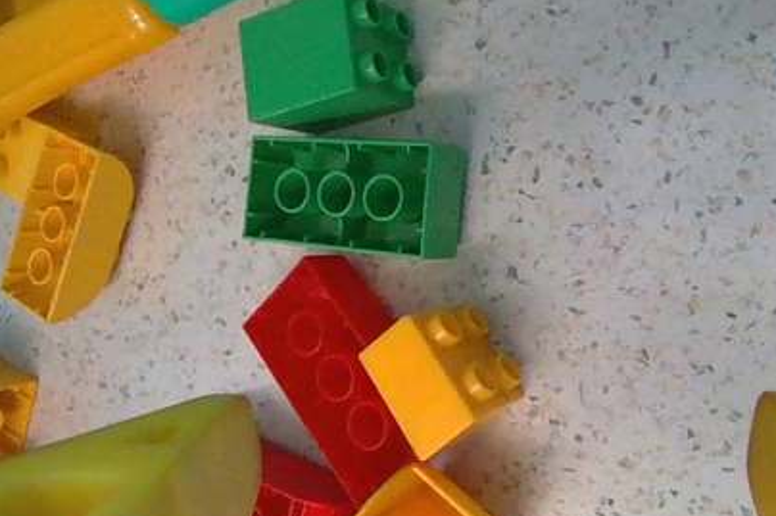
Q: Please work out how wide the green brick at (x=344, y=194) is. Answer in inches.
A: Something like 1.2 inches.
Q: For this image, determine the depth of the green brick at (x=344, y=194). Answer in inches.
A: It's 8.8 inches away.
